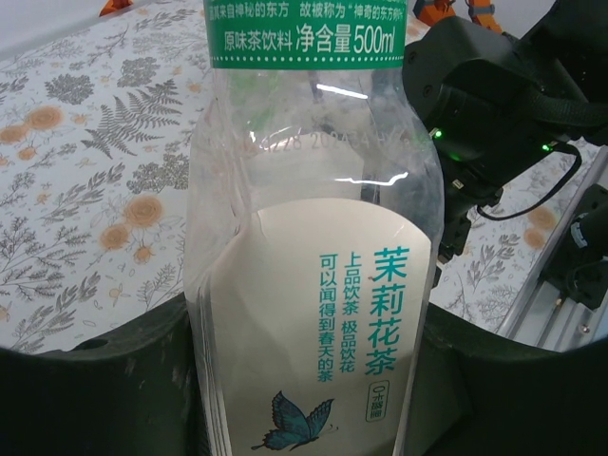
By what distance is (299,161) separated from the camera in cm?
6.6

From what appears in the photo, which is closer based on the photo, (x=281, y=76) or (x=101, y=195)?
(x=281, y=76)

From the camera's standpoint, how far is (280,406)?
8.2 centimetres

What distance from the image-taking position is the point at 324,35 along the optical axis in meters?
0.065

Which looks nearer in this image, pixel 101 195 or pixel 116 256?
pixel 116 256

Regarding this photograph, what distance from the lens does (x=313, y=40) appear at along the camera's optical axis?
65 millimetres

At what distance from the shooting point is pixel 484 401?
2.34 inches

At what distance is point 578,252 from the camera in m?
0.464

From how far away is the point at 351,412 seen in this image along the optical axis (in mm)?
85

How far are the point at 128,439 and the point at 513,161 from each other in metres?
0.256

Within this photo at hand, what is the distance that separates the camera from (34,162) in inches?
17.04

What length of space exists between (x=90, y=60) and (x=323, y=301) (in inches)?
23.97

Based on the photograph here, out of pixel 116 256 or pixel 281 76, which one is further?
pixel 116 256

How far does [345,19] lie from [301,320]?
2.18 inches

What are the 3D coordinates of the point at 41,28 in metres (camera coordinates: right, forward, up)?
(-0.388, 0.552, 0.301)

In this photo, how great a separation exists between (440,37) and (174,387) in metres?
0.201

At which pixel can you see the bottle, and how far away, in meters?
(313, 238), 0.064 meters

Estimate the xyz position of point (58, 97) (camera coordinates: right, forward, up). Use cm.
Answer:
(-32.0, 48.7, 17.4)
